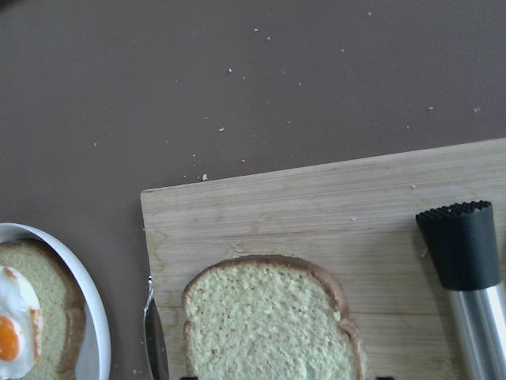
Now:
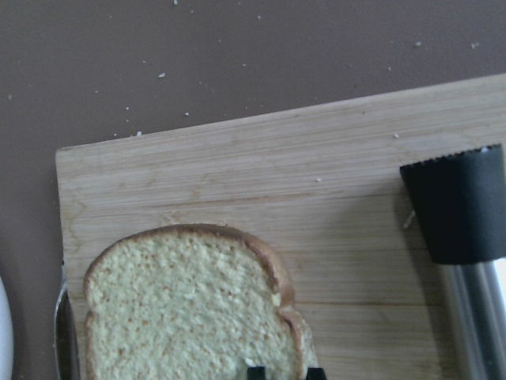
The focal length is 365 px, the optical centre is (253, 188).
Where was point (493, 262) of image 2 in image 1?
[486, 290]
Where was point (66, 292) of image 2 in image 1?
[152, 302]
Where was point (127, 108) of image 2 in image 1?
[194, 155]
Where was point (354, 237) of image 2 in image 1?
[382, 264]
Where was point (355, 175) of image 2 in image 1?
[382, 216]
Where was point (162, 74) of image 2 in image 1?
[221, 129]
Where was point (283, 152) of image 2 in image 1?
[324, 197]
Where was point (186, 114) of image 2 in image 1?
[243, 161]
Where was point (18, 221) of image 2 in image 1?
[107, 244]
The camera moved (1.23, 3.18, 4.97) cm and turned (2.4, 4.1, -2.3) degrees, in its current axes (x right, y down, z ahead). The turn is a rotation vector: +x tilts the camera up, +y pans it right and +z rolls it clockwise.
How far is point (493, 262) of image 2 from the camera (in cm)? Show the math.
Match in image 1: (486, 290)
Lens distortion: small
With the camera's turn undone = (486, 290) rotated by (-2.4, -4.1, 2.3) degrees = (449, 311)
Disparity in y = 311 - 262 = 49 px
Pixels from centre = 311 - 188 = 123 px
Depth = (focal length * move down - pixels from centre * move ahead) / disparity = (365 * 3.18 - 123 * 4.97) / 49 = (1160.7 - 611.31) / 49 = 549.39 / 49 = 11.2 cm
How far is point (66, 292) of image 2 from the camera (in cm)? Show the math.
Match in image 1: (152, 302)
Lens distortion: small
With the camera's turn undone = (152, 302) rotated by (-2.4, -4.1, 2.3) degrees = (117, 317)
Disparity in x = 117 - 66 = 51 px
Pixels from centre = 117 - 253 = -136 px
Depth = (focal length * move right - pixels from centre * move ahead) / disparity = (365 * 1.23 - (-136) * 4.97) / 51 = (448.95 - (-675.92)) / 51 = 1124.87 / 51 = 22.1 cm
